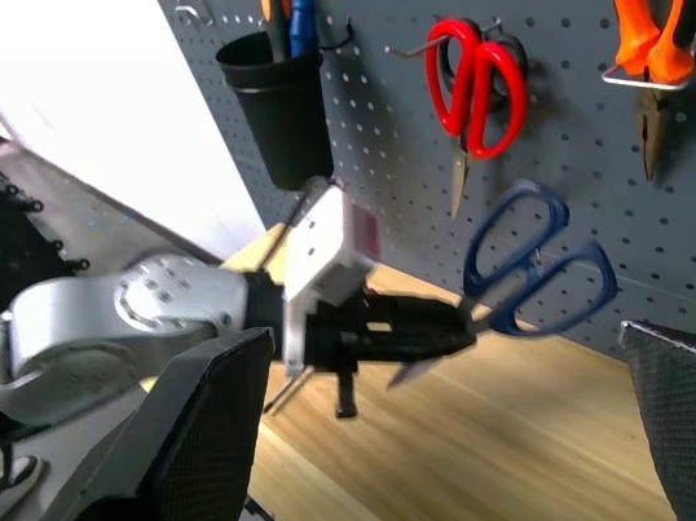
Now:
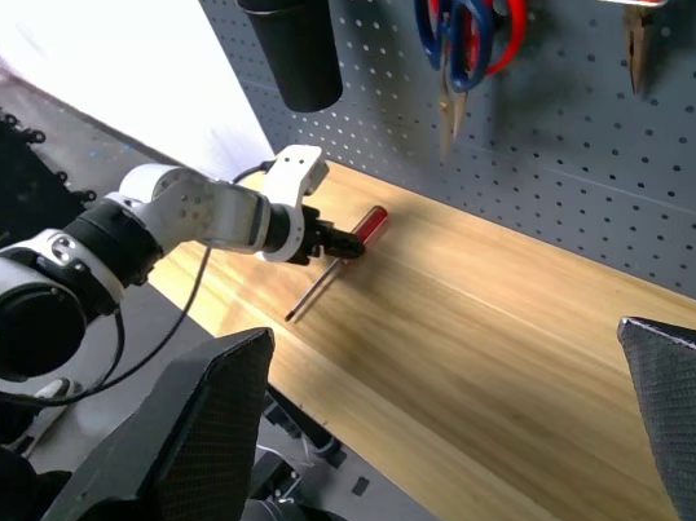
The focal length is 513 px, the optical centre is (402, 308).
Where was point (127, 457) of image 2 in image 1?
on the gripper
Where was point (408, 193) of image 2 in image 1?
[401, 274]
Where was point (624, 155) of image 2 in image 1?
[635, 244]
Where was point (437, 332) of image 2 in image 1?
[431, 432]
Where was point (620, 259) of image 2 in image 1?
hidden
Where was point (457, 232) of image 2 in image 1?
hidden
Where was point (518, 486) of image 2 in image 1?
out of view
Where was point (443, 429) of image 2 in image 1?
out of view
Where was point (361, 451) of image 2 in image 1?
out of view
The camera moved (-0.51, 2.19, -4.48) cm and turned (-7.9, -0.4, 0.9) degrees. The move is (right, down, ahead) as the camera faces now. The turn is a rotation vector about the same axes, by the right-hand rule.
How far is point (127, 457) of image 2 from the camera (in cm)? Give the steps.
Same point in image 1: it moves with the camera, so can't triangulate
Estimated depth ≈ 6.2 cm
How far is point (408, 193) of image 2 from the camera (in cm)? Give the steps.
Same point in image 1: (401, 274)
Lens distortion: small
Without the rotation = (401, 274) rotated by (7.9, 0.4, -0.9) degrees = (403, 202)
Disparity in y = 202 - 193 = 9 px, too small to triangulate
Estimated depth ≈ 65.9 cm
